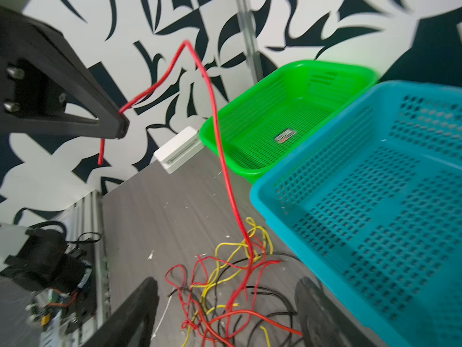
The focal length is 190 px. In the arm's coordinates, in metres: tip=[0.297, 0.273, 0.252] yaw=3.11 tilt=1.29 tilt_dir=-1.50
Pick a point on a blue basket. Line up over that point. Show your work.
Blue basket: pixel (412, 210)
Where the gripper would land: below the picture
Gap right in the picture: about 0.219 m
Gap up in the picture: about 0.153 m
Picture right, in the arm's axes = (cos(yaw), sin(yaw)) = (cos(3.11), sin(3.11)) = (-1.000, 0.032)
Picture up, in the arm's axes = (-sin(yaw), cos(yaw)) = (-0.032, -1.000)
Move = gap right * picture right + gap up * picture up = 0.219 * (-1.000, 0.032) + 0.153 * (-0.032, -1.000) = (-0.224, -0.146) m
Target = tip + move = (0.297, 0.273) + (-0.224, -0.146) = (0.073, 0.127) m
Distance to move = sqrt((-0.224)^2 + (-0.146)^2) = 0.267 m
Lined up to begin with (within 0.02 m)? 0.267 >= 0.02, so no
